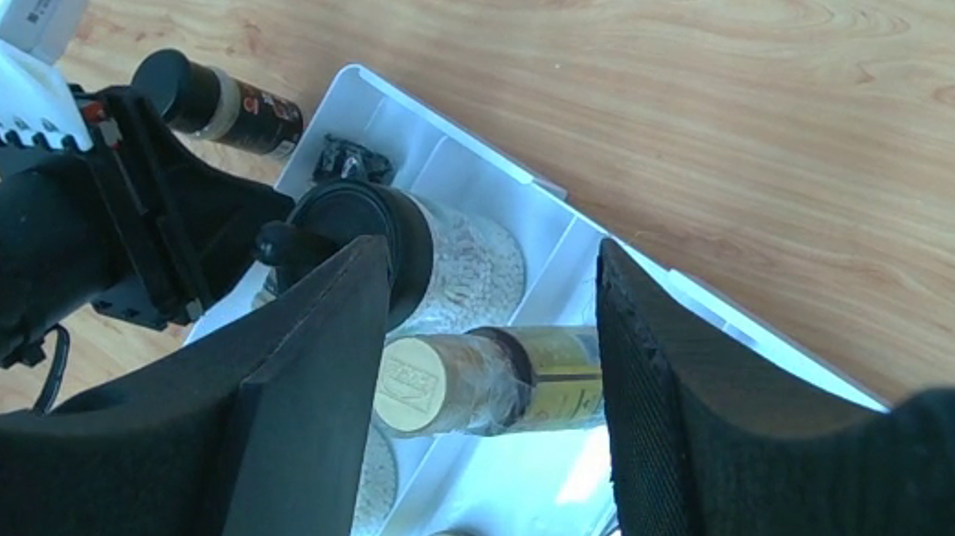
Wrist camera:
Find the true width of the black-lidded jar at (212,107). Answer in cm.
About 3.4 centimeters.

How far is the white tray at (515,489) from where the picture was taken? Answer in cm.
About 37.0 centimeters.

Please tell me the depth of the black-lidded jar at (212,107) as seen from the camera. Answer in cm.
About 40.4 centimeters.

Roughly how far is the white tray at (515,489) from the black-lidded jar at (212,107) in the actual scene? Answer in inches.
About 9.5 inches.

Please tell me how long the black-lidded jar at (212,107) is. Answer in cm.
About 9.4 centimeters.

